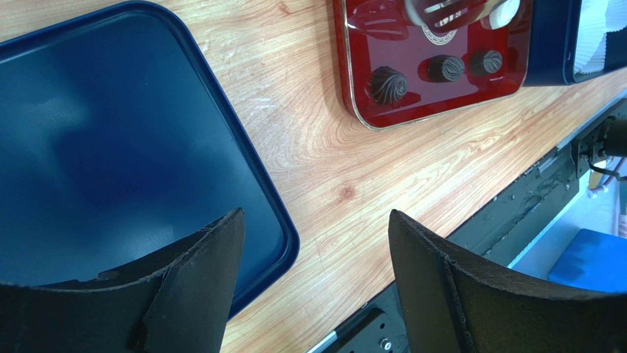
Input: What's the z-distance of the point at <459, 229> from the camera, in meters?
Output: 0.364
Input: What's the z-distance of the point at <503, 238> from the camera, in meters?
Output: 0.420
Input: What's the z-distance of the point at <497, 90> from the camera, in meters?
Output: 0.334
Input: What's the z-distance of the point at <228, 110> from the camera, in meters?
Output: 0.193
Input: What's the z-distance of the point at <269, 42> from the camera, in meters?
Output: 0.203
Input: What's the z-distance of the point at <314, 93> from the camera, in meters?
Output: 0.228
